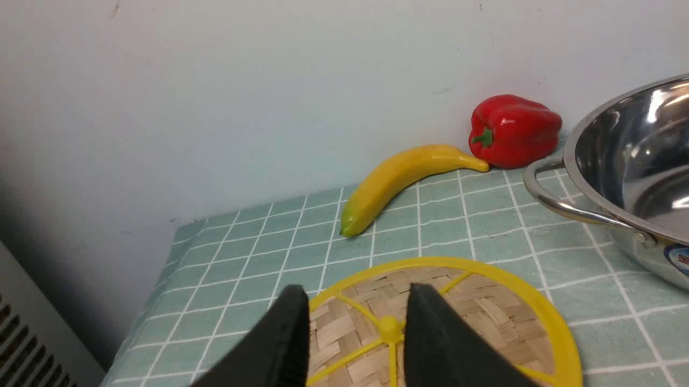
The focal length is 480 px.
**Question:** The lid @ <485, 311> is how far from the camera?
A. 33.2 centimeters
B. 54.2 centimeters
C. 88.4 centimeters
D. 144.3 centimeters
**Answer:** A.

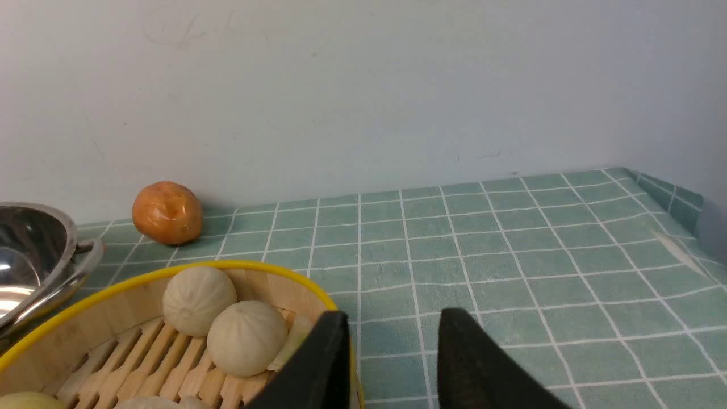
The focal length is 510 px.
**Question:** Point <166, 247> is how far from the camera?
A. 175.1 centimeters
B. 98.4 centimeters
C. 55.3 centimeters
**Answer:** C.

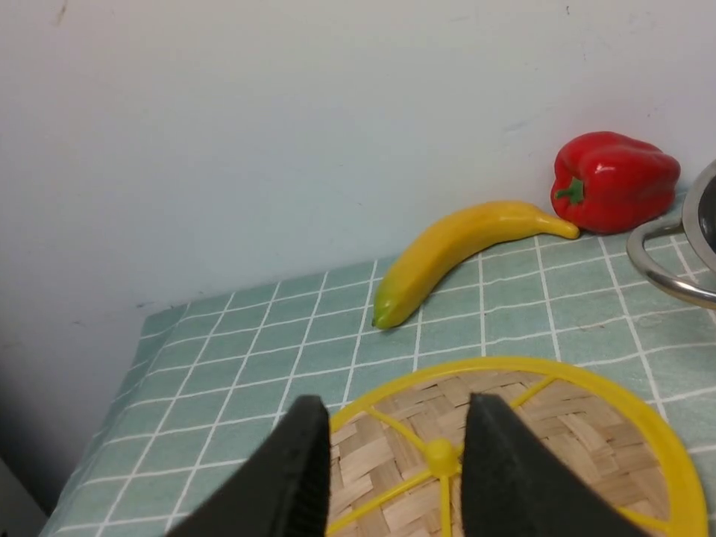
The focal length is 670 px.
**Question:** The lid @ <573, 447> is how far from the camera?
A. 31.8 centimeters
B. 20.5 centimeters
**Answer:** A.

